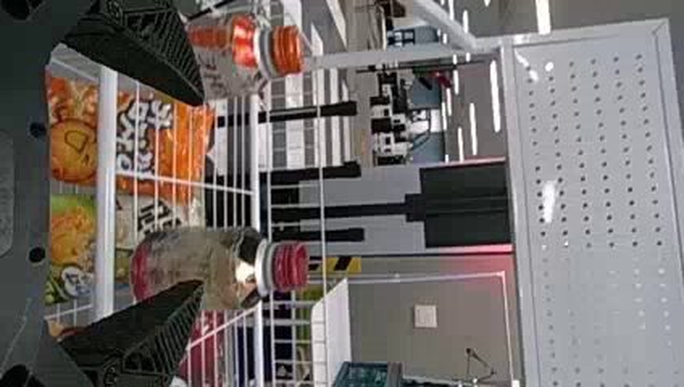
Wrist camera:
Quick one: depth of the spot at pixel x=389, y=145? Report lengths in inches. 347.6 inches.
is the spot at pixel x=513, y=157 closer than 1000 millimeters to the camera Yes
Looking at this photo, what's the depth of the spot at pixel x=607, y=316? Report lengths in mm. Maybe 404 millimeters.
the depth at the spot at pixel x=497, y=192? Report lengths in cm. It's roughly 134.9 centimeters from the lens.
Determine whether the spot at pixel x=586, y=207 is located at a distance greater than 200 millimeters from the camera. Yes
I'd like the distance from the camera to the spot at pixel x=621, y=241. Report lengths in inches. 16.0 inches from the camera.
